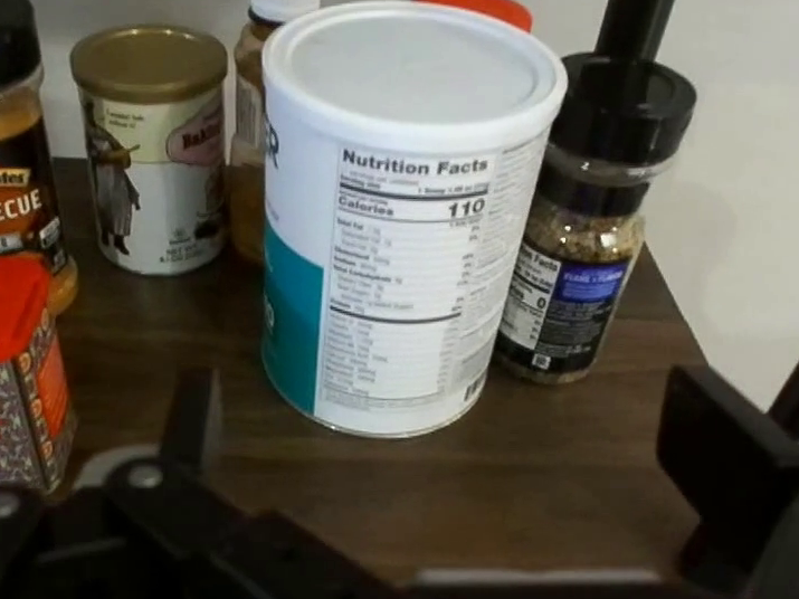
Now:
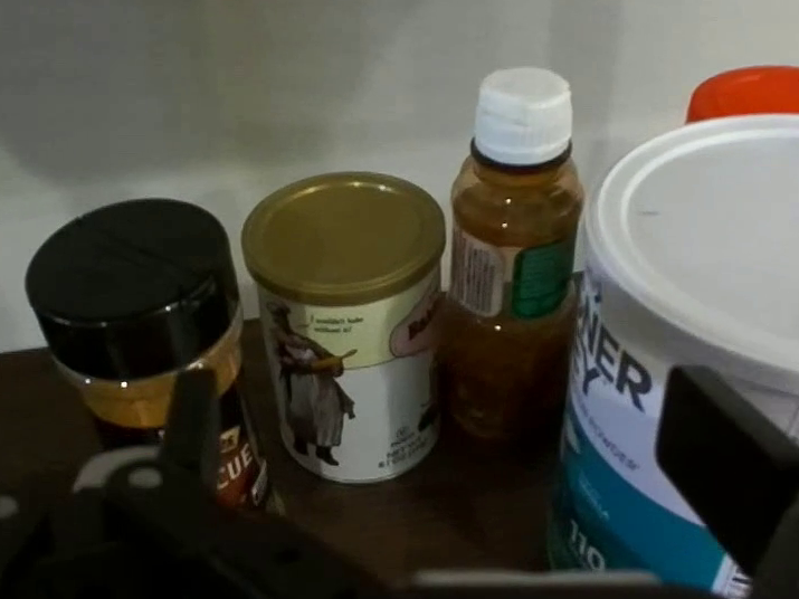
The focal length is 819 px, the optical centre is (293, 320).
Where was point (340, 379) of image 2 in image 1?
[128, 171]
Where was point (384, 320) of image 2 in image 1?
[162, 123]
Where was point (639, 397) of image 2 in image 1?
[276, 157]
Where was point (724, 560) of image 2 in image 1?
[323, 288]
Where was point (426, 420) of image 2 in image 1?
[203, 231]
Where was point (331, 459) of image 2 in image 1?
[123, 248]
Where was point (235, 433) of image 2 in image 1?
[25, 173]
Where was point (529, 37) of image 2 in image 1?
out of view
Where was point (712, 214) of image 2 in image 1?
[355, 48]
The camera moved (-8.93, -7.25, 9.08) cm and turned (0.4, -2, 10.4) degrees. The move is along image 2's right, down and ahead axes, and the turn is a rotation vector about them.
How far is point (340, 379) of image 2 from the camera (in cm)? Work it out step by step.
In image 1: (128, 171)
Lens distortion: small
Corrected for the turn = (128, 171) rotated by (-0.4, 2, -10.4) degrees = (134, 207)
Shift in x = 134 - 340 = -206 px
Pixels from centre = 134 - 293 = -159 px
Depth = (focal length * move right - pixels from centre * move ahead) / shift = (819 * (-8.93) - (-159) * 9.08) / (-206) = (-7313.67 - (-1443.72)) / (-206) = -5869.95 / (-206) = 28.5 cm
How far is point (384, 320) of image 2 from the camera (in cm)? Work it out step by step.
In image 1: (162, 123)
Lens distortion: small
Corrected for the turn = (162, 123) rotated by (-0.4, 2, -10.4) degrees = (159, 154)
Shift in x = 159 - 384 = -225 px
Pixels from centre = 159 - 293 = -134 px
Depth = (focal length * move right - pixels from centre * move ahead) / shift = (819 * (-8.93) - (-134) * 9.08) / (-225) = (-7313.67 - (-1216.72)) / (-225) = -6096.95 / (-225) = 27.1 cm
